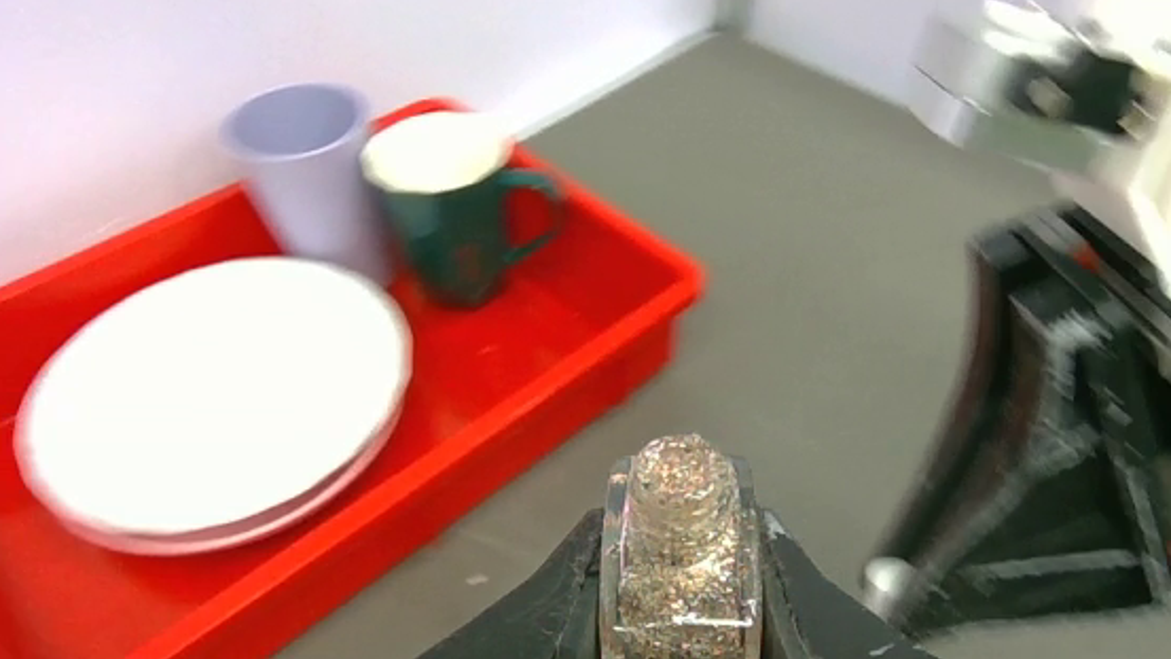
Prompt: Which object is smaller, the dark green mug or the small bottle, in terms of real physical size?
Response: the small bottle

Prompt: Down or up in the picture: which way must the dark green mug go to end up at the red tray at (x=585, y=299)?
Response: down

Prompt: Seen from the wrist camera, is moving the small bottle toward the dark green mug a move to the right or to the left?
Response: left

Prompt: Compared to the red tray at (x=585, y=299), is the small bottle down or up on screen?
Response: down

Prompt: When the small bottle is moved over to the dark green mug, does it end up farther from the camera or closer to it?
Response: farther

